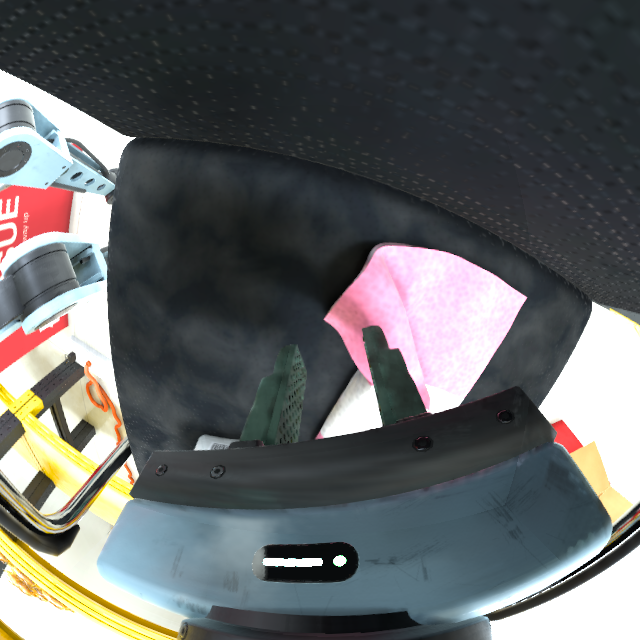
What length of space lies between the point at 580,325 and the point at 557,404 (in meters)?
1.02

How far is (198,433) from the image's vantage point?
9.37 inches

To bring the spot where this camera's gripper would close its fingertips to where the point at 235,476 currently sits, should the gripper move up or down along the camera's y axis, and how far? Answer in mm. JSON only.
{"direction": "down", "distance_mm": 21}

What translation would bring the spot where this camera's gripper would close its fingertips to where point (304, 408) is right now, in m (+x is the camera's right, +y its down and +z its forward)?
(-0.020, 0.056, 0.066)

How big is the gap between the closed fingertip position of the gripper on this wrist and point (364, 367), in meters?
0.03

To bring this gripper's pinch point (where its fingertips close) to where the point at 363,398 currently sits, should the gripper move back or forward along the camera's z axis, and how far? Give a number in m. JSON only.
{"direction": "forward", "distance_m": 0.033}

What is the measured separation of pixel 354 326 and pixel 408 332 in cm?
3.4

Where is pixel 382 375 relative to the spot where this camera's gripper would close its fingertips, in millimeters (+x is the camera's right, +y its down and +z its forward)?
(16, 4, -50)

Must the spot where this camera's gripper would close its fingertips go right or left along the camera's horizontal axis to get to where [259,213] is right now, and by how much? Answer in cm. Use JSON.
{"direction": "left", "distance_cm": 4.5}

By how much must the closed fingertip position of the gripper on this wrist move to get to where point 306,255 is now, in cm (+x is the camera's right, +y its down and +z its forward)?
(-1.6, -5.8, 1.9)

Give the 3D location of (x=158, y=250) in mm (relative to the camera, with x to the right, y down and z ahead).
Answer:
(-117, -50, 170)

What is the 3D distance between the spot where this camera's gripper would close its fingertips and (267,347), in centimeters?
6.4

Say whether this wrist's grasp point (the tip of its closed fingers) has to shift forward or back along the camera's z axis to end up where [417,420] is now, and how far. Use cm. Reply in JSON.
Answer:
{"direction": "back", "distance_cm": 9.2}

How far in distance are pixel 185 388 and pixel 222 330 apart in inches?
2.92

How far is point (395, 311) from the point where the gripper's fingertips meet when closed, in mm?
43

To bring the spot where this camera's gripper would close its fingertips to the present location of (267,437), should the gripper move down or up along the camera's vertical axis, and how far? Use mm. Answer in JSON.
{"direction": "down", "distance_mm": 23}

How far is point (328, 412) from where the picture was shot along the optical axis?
0.718 feet

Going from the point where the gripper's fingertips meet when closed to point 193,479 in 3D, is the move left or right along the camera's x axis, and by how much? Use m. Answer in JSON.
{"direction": "left", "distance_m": 0.040}

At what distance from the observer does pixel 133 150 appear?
5.52 inches

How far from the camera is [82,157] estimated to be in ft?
1.04
